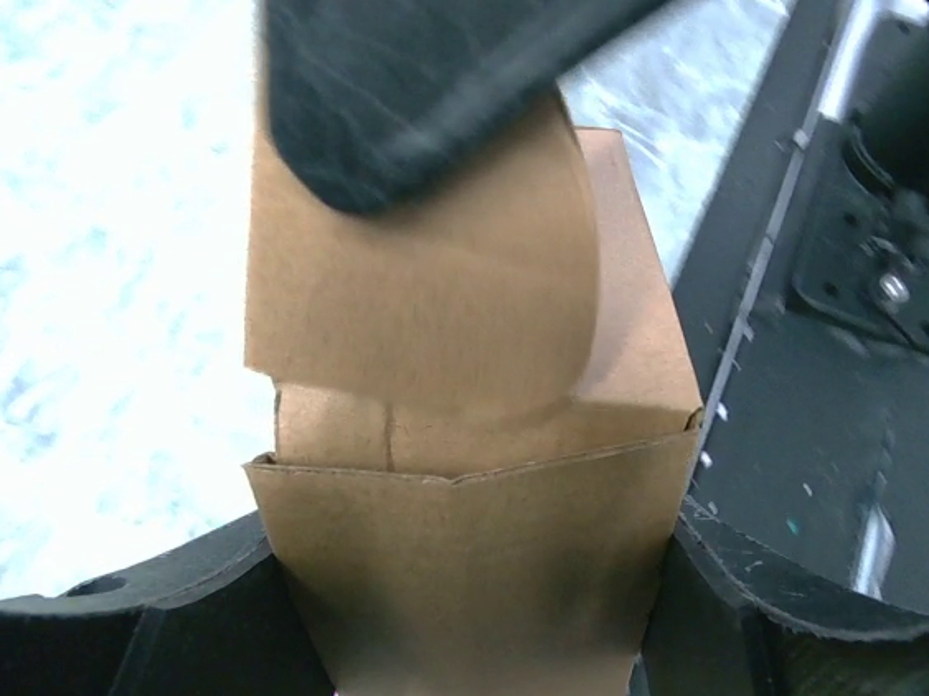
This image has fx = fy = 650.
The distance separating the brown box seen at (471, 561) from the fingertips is 5.5 centimeters.
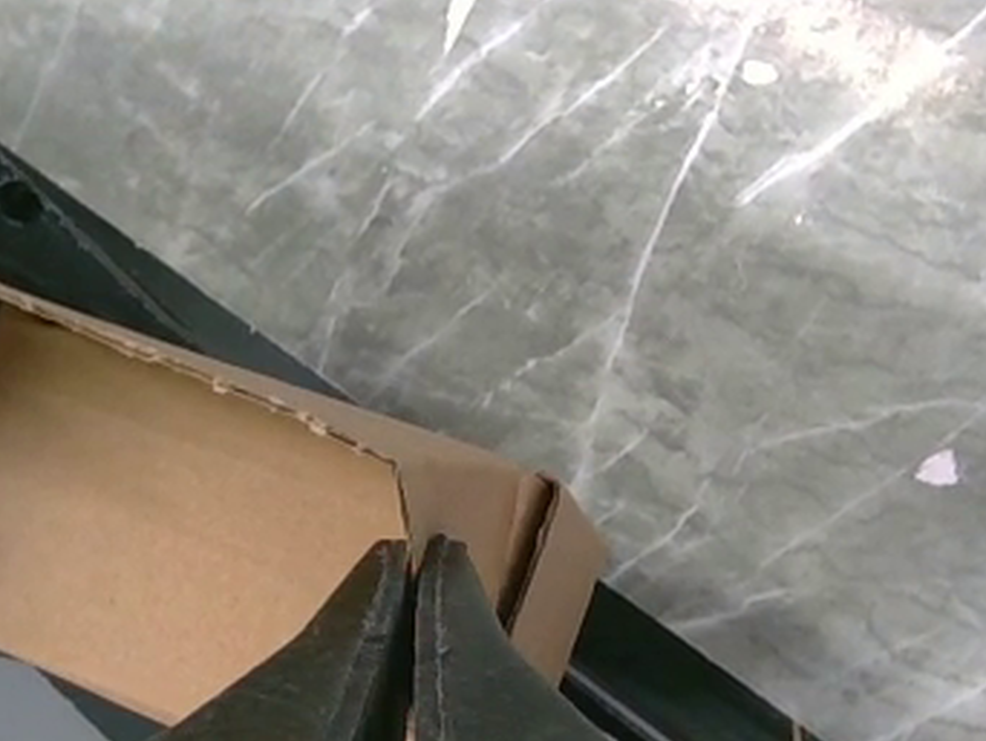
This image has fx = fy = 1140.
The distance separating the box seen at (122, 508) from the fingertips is 6.6 centimeters.
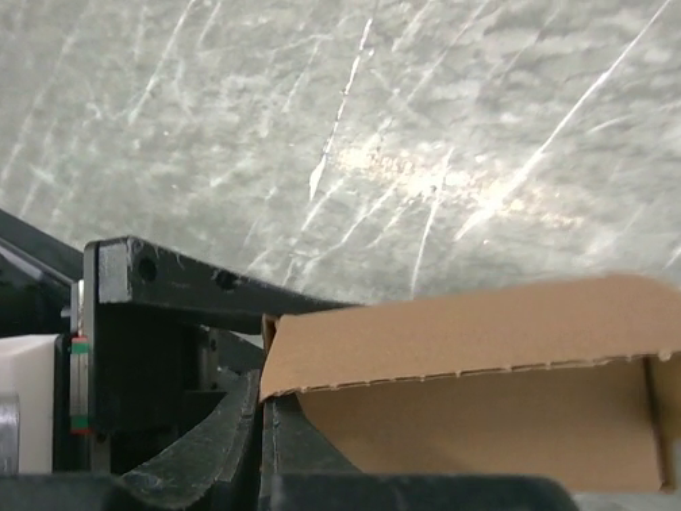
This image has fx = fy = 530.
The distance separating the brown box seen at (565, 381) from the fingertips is 9.8 centimeters.
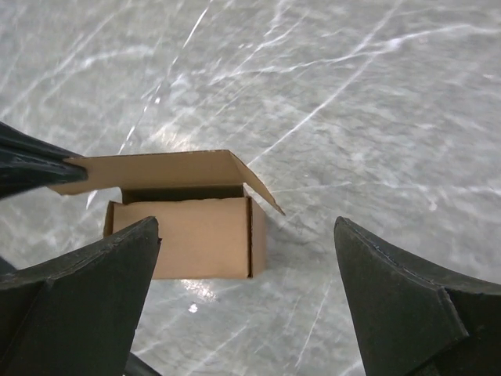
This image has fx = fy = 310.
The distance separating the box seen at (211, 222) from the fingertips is 8.2 centimeters.
